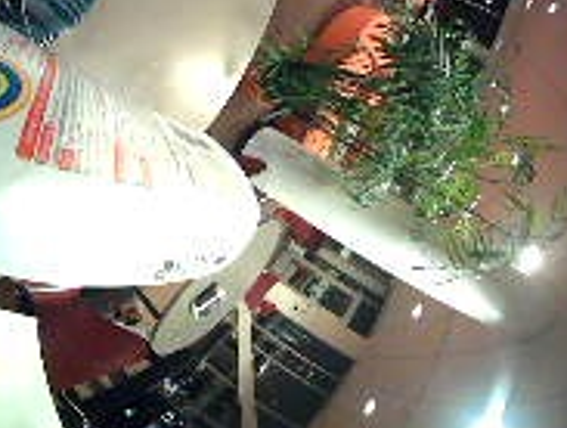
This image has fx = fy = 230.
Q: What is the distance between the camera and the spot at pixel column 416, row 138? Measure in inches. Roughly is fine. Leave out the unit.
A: 28
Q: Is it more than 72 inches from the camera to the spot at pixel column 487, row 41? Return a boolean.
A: true
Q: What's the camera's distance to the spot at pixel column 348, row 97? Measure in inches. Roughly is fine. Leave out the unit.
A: 42
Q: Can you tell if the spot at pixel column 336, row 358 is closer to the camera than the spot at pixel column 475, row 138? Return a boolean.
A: false
